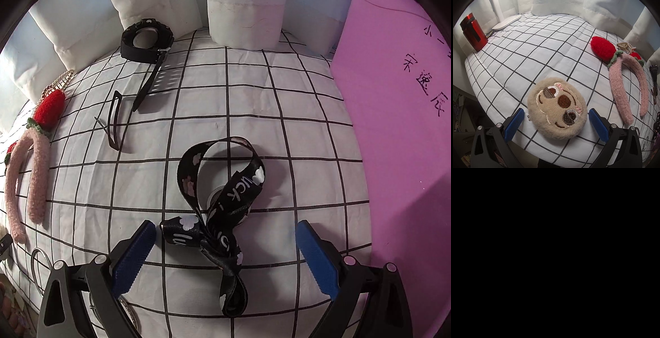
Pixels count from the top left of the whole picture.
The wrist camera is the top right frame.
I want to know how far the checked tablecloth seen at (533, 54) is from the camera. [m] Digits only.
0.147
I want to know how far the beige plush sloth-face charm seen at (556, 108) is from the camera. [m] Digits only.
0.073
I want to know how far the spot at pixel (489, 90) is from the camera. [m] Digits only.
0.112
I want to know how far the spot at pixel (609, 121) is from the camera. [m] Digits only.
0.102
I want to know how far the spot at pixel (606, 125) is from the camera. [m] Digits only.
0.065
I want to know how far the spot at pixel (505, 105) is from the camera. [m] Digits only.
0.106
